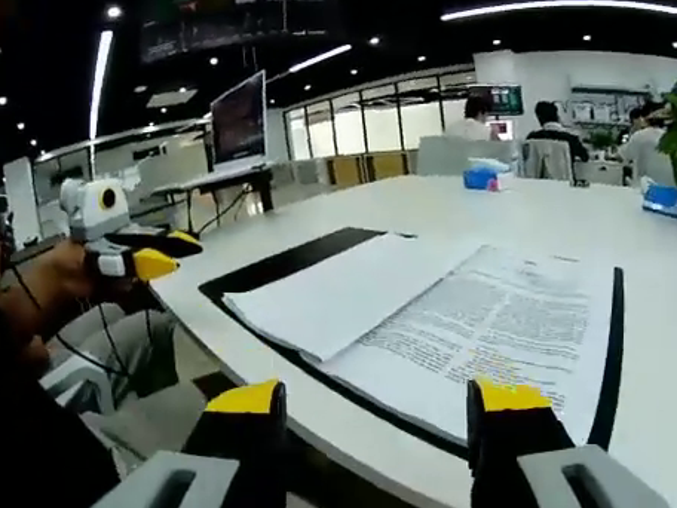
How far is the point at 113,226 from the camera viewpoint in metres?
0.305

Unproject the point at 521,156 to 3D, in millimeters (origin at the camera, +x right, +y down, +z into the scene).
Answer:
(1351, -734, 1961)

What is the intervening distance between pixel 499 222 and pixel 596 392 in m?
0.447

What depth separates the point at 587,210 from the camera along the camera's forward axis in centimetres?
52.5

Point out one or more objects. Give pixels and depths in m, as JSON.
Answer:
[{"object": "blue tissue box", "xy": [487, 176], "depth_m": 0.822}, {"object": "monitor", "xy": [238, 121], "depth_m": 0.802}, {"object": "bound document", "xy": [471, 318], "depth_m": 0.246}]

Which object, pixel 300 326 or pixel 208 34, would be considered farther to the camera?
pixel 208 34

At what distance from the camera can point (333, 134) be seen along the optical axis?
5.416 metres

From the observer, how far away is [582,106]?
10.714 feet

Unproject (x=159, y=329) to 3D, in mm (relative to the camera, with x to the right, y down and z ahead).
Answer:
(-546, 224, 816)

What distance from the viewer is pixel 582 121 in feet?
10.920

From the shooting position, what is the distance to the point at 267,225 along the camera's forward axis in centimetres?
76.9

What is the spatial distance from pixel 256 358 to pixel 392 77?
5.793 meters

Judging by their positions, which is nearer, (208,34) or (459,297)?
(459,297)

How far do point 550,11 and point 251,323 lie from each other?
16.163 feet

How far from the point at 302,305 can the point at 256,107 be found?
0.609 m

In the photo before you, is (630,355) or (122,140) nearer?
(630,355)

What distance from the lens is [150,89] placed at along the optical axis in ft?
13.808

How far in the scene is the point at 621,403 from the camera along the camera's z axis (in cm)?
11.8
